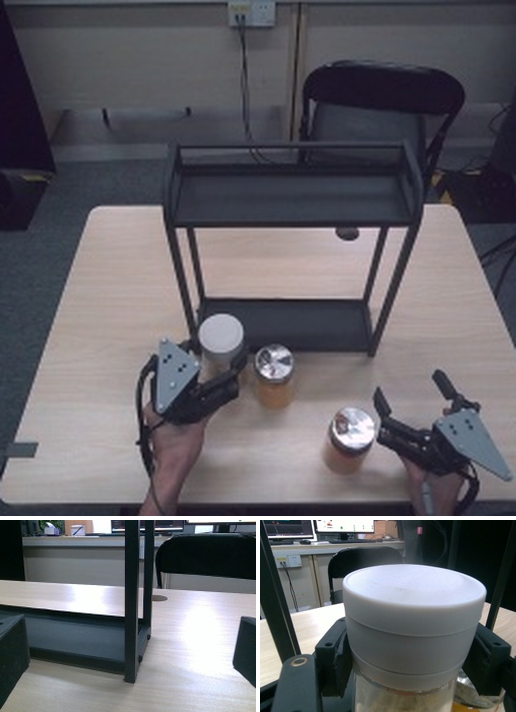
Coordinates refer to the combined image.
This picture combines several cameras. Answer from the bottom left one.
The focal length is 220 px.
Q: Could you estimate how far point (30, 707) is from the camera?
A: 19.7 centimetres
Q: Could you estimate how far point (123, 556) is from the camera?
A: 167.4 centimetres
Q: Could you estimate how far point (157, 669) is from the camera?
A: 26.0 centimetres
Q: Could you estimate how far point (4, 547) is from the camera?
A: 142.6 centimetres
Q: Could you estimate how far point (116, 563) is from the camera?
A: 170.5 centimetres
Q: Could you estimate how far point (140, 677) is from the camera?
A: 24.6 centimetres
